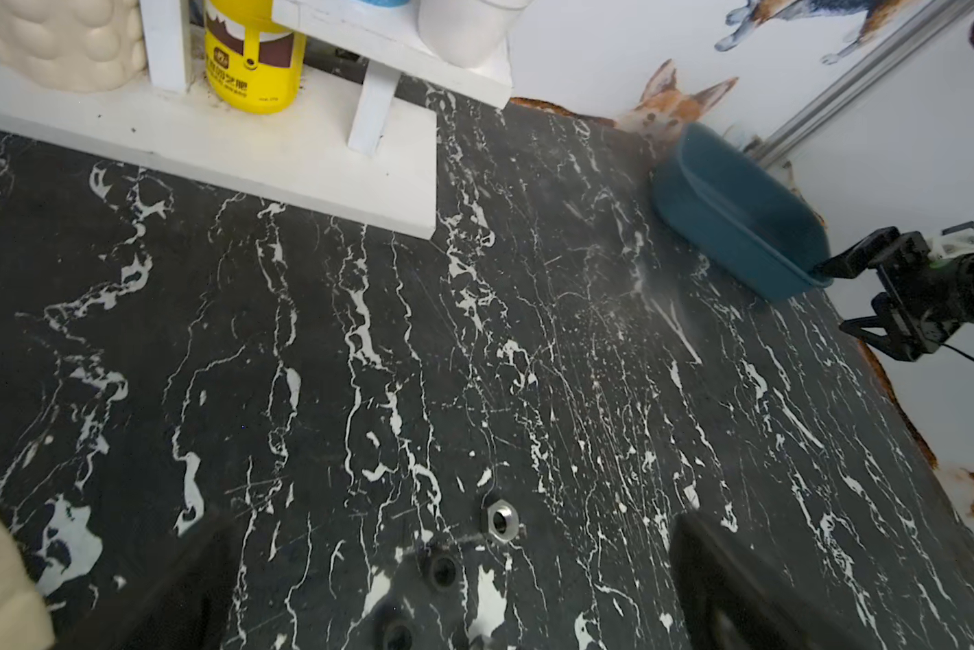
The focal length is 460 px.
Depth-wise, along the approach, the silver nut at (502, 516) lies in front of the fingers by 0.154 meters.
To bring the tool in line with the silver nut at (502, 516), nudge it right.
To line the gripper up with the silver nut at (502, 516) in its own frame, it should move 0.031 meters right and 0.197 meters down.
